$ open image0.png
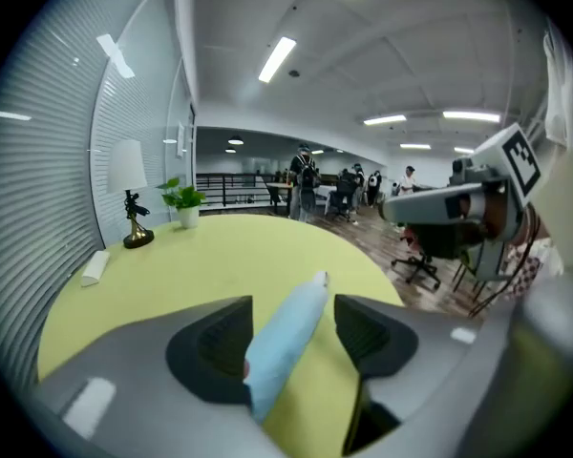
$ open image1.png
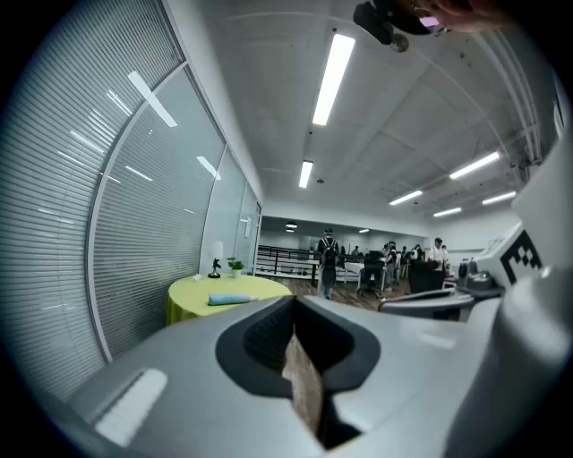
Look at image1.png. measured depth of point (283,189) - 16 feet
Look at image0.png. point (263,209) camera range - 13 feet
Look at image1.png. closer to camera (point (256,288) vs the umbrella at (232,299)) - the umbrella at (232,299)
